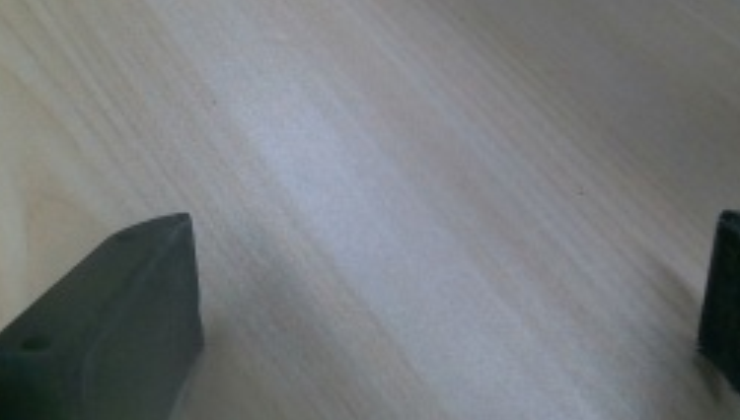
**Question:** The spot at (220, 167) closer than the spot at (111, 258)? Reply YES or NO.
**Answer:** NO

**Question:** Report the depth value at the spot at (350, 13). Give it in centimeters. Leave out the unit.
**Answer:** 13.8

**Question:** What distance separates the spot at (330, 36) from the camera in centimeters? Leave out the unit.
**Answer:** 13.4

**Question:** Tell me the distance between the camera and the spot at (229, 84). Give it in centimeters. Leave out the unit.
**Answer:** 12.9

**Question:** i need the depth for the spot at (205, 128)
Give it in centimeters. Leave out the unit.
**Answer:** 12.4

**Question:** How far off is the spot at (176, 170) from whoever took this picture in centimeters? Leave out the unit.
**Answer:** 12.0

